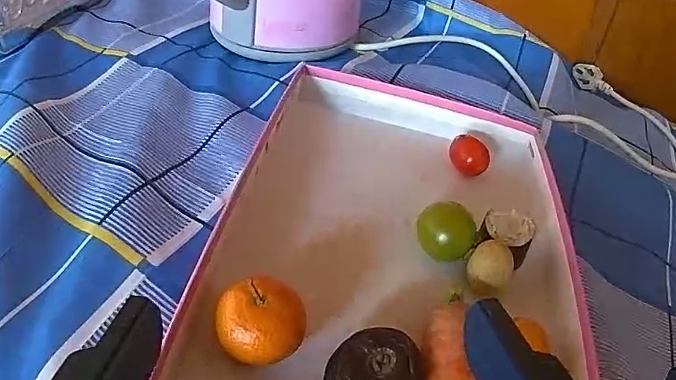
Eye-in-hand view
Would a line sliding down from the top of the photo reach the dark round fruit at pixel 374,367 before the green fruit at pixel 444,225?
no
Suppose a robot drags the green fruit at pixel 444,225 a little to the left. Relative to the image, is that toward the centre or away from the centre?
toward the centre
